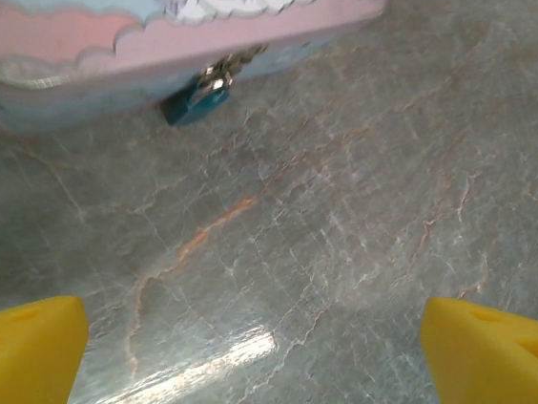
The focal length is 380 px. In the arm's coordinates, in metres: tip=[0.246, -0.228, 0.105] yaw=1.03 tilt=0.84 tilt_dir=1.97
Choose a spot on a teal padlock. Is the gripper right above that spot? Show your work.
Teal padlock: pixel (194, 106)
Spot straight below the gripper: (142, 284)
Error right in the image: about 0.012 m
Error up in the image: about 0.081 m
Image right, in the arm's axes = (cos(yaw), sin(yaw)) = (cos(1.03), sin(1.03)) = (0.515, 0.857)
Image up, in the arm's axes = (-sin(yaw), cos(yaw)) = (-0.857, 0.515)
Move = error right * image right + error up * image up = 0.012 * (0.515, 0.857) + 0.081 * (-0.857, 0.515) = (-0.063, 0.052) m
Goal = tip + move = (0.246, -0.228) + (-0.063, 0.052) = (0.183, -0.176) m
Distance to move = sqrt((-0.063)^2 + 0.052^2) = 0.082 m
Lined up (within 0.02 m)? 0.082 >= 0.02, so no
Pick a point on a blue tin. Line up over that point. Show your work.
Blue tin: pixel (91, 41)
Spot straight below the gripper: (142, 284)
Error right in the image: about -0.039 m
Error up in the image: about 0.073 m
Image right, in the arm's axes = (cos(yaw), sin(yaw)) = (cos(1.03), sin(1.03)) = (0.515, 0.857)
Image up, in the arm's axes = (-sin(yaw), cos(yaw)) = (-0.857, 0.515)
Move = error right * image right + error up * image up = -0.039 * (0.515, 0.857) + 0.073 * (-0.857, 0.515) = (-0.083, 0.004) m
Goal = tip + move = (0.246, -0.228) + (-0.083, 0.004) = (0.163, -0.224) m
Distance to move = sqrt((-0.083)^2 + 0.004^2) = 0.083 m
Lined up to begin with (within 0.02 m)? 0.083 >= 0.02, so no
